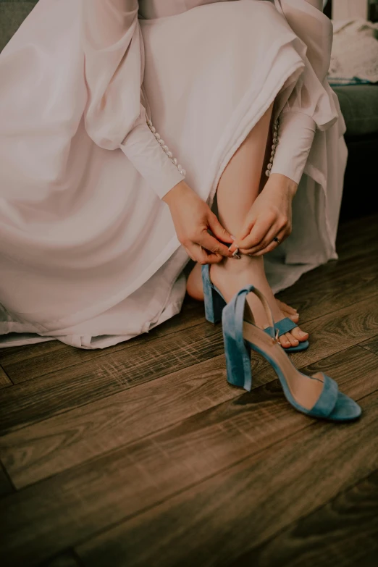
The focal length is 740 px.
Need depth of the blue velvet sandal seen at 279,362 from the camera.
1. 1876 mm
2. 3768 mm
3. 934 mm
3

